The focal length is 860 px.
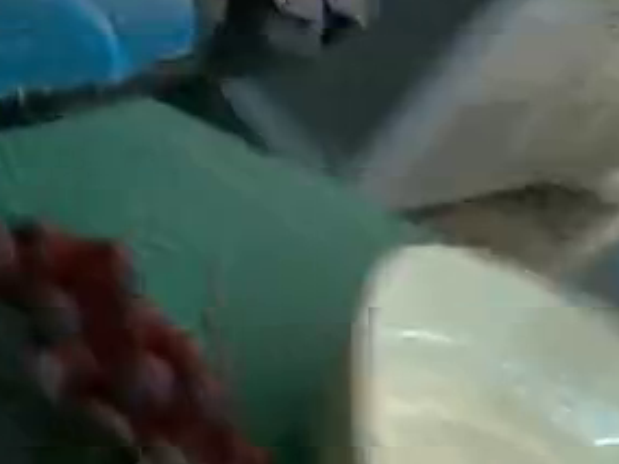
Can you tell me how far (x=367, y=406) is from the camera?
0.241 m

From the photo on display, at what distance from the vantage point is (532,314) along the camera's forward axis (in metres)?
0.382

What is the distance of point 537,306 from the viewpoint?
15.02 inches

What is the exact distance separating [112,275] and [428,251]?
0.501 feet

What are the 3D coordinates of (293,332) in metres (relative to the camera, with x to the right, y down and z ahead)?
(-0.007, 0.041, 0.348)

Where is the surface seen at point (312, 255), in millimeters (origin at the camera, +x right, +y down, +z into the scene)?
(1, 11, 400)

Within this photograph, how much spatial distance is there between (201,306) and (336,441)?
0.092 m

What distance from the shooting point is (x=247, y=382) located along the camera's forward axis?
1.010 feet

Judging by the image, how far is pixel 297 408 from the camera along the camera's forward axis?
31.5 centimetres

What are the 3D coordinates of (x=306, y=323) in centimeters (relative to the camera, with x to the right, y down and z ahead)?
(-0.2, 3.8, 35.8)

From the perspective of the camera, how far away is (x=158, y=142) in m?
0.389

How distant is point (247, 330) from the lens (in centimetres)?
33.0

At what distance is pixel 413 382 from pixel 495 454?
49mm

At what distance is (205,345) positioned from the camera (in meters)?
0.308

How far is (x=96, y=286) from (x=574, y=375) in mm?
257

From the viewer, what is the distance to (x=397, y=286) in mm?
324
